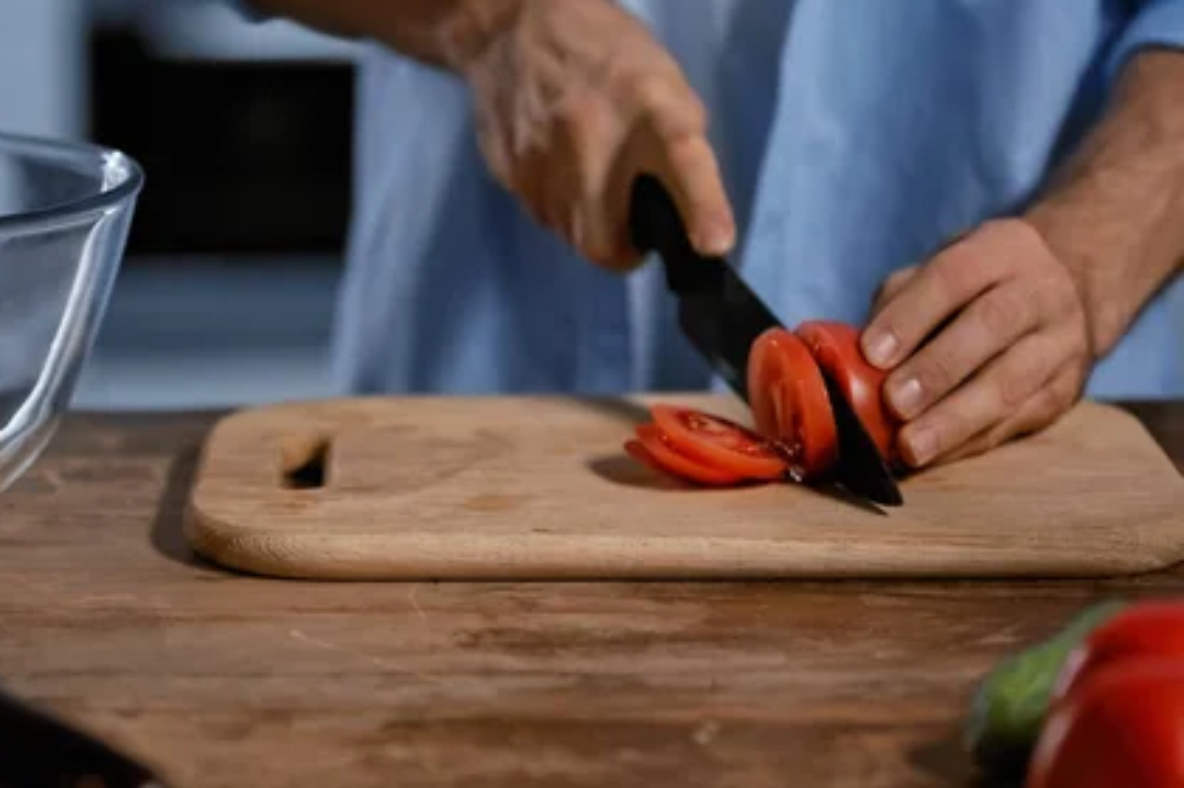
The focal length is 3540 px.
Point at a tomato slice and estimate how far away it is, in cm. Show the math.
Location: (791, 401)
Edges: (766, 333), (819, 471)
Size in pixels = sqrt((819 - 766)^2 + (471 - 333)^2) = 148 px
True size ≈ 5.9 cm
Distance = focal length * true size / size in pixels = 3540 * 5.9 / 148 = 141.1 cm
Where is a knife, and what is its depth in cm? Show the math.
Location: (741, 327)
Edges: (634, 184), (892, 505)
Size in pixels = sqrt((892 - 634)^2 + (505 - 184)^2) = 412 px
True size ≈ 17.7 cm
Distance = focal length * true size / size in pixels = 3540 * 17.7 / 412 = 152.1 cm
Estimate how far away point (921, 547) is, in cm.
132.6
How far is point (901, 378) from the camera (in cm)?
144.4
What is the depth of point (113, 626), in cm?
128.9
